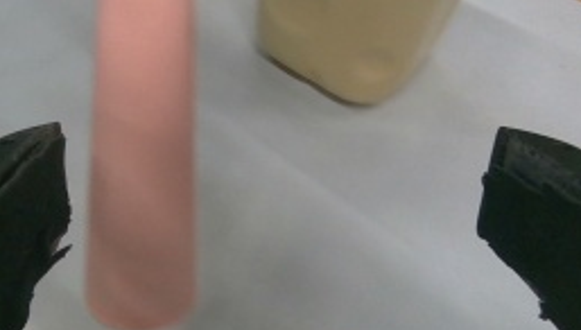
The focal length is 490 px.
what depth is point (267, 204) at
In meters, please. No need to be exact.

0.22 m

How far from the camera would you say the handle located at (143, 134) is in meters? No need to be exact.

0.12 m

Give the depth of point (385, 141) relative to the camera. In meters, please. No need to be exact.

0.25 m

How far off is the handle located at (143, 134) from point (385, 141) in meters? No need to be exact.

0.15 m

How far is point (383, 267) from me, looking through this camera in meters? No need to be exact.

0.21 m

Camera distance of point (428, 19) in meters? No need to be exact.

0.21 m

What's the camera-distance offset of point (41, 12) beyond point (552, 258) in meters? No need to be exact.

0.18 m

